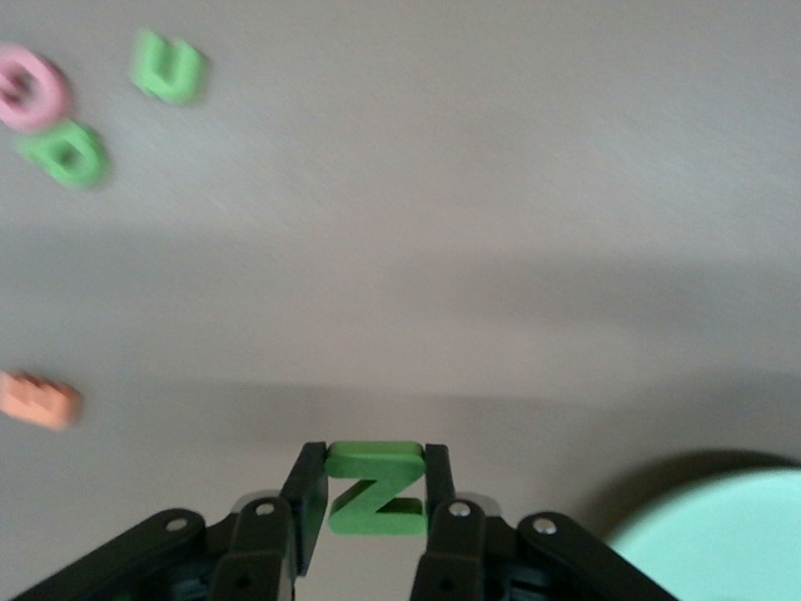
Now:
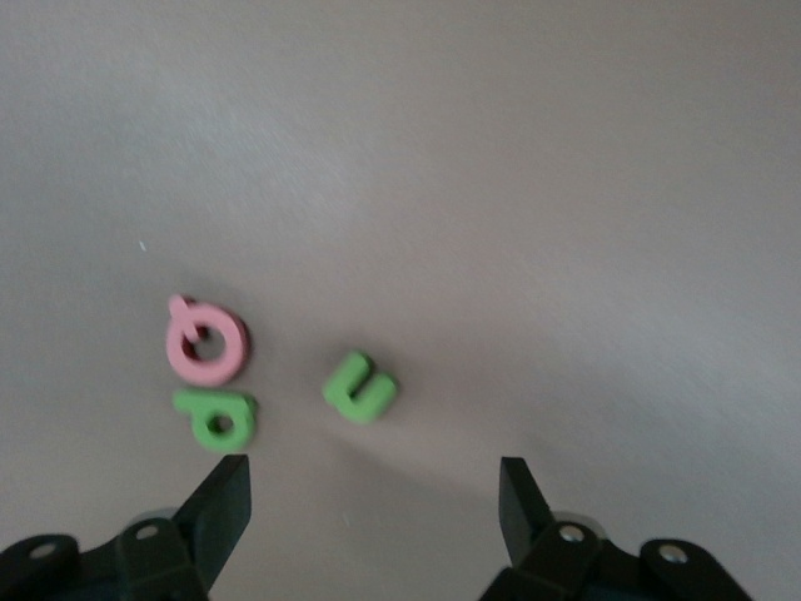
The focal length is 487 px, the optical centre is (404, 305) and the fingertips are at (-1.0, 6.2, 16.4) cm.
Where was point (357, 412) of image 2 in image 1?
[173, 91]
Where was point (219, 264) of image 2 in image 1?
out of view
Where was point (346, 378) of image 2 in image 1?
[149, 60]
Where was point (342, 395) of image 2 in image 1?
[154, 78]
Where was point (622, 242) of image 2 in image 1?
out of view
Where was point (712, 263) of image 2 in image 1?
out of view
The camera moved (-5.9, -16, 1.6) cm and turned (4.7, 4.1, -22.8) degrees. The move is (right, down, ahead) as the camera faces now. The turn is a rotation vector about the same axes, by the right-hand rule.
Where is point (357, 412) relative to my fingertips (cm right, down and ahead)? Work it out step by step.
Match in image 1: (173, 91)
Lens distortion: small
With the camera's turn undone = (173, 91) rotated by (-4.7, -4.1, 22.8) degrees = (234, 53)
Shift in y = 53 - 412 = -359 px
Pixels from centre = 53 - 305 = -252 px
Depth = (focal length × move down - pixels from centre × move ahead) / shift = (487 × (-16) - (-252) × 1.6) / (-359) = (-7792 - (-403.2)) / (-359) = -7388.8 / (-359) = 20.6 cm
Right of the camera = (x - centre x) × depth / focal length = (357 - 404) × 20.6 / 487 = -2.0 cm
Down from the camera = (y - centre y) × depth / focal length = (412 - 305) × 20.6 / 487 = 4.5 cm
Offset = (right, down, depth) - fingertips = (-2.0, 4.5, 20.6) - (-1.0, 6.2, 16.4) = (-1.0, -1.7, 4.2) cm
Between the fingers? no
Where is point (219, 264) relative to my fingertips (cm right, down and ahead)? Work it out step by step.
Match in image 1: out of view, so can't triangulate
Depth ≈ 20.5 cm
Right of the camera = (x - centre x) × depth / focal length = (219 - 404) × 20.5 / 487 = -7.8 cm
Down from the camera = (y - centre y) × depth / focal length = (264 - 305) × 20.5 / 487 = -1.7 cm
Offset = (right, down, depth) - fingertips = (-7.8, -1.7, 20.5) - (-1.0, 6.2, 16.4) = (-6.8, -7.9, 4.1) cm
Between the fingers? no
